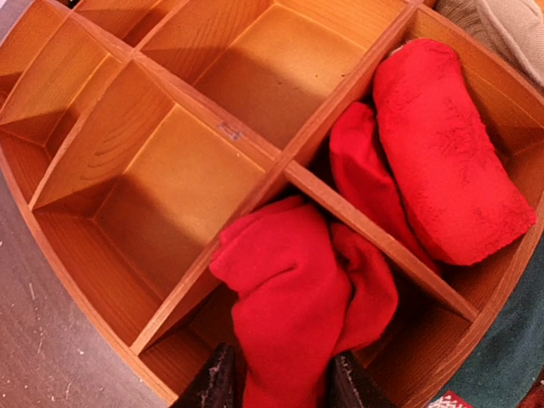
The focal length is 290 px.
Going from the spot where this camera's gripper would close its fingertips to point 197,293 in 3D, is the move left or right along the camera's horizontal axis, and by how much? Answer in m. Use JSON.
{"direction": "left", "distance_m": 0.031}

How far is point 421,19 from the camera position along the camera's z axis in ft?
0.30

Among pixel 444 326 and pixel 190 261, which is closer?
pixel 444 326

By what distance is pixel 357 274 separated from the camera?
0.09m

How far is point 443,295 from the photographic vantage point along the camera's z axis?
3.03 inches

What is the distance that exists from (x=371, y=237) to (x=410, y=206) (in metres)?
0.02

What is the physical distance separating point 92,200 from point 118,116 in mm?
51

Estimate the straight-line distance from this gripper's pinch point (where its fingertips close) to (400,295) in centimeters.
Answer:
6.3

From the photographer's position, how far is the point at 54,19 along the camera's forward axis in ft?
0.39

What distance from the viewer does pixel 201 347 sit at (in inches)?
4.76

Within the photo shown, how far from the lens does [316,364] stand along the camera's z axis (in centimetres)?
7.2

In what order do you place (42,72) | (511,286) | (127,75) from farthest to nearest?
(42,72) → (127,75) → (511,286)

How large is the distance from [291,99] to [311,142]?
0.06 metres

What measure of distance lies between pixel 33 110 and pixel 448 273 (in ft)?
0.84

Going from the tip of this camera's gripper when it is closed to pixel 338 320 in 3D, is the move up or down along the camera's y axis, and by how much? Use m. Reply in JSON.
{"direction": "up", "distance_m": 0.021}

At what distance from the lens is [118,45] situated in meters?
0.10

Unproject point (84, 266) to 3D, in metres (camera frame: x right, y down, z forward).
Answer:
(-0.084, 0.028, 0.106)

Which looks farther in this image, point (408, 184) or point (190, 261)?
point (190, 261)

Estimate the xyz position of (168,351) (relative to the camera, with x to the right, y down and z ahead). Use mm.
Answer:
(-44, 61, 102)

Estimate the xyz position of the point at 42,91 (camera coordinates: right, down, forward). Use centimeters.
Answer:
(-15.3, -7.3, 13.6)

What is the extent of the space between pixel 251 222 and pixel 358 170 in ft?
0.14

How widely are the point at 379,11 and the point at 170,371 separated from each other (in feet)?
0.58

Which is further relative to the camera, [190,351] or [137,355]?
[190,351]

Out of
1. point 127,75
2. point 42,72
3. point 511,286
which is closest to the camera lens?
point 511,286

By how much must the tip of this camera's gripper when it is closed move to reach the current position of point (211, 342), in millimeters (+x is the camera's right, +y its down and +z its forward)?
(-34, 15, 37)

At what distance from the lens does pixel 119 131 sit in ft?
0.41

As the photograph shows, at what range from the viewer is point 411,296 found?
0.387 ft
